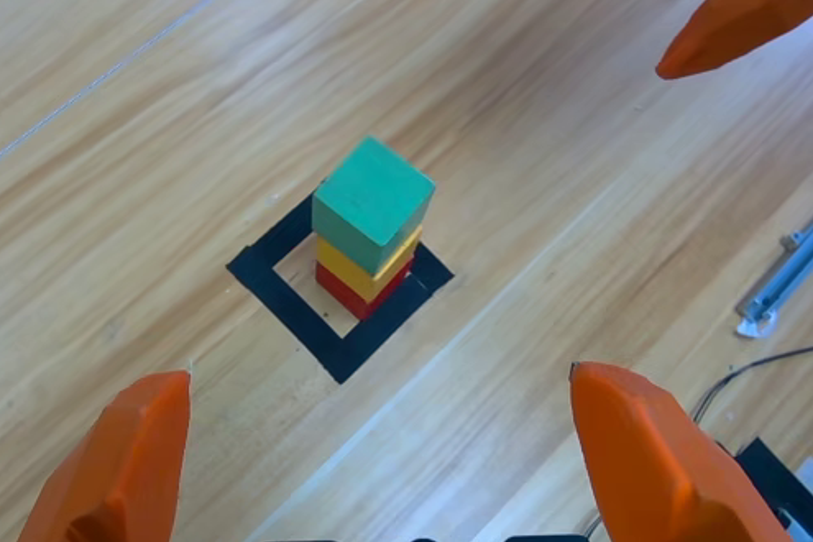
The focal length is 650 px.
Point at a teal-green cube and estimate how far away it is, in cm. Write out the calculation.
Location: (370, 204)
Edges: (336, 248), (403, 159)
Apparent span = √((403 - 336)² + (248 - 159)²) = 111 px
Actual span ≈ 5.3 cm
Depth = focal length × actual span / apparent span = 650 × 5.3 / 111 = 31.0 cm
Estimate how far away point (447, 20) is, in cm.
45.3
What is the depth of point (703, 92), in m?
0.454
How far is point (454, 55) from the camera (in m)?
0.447
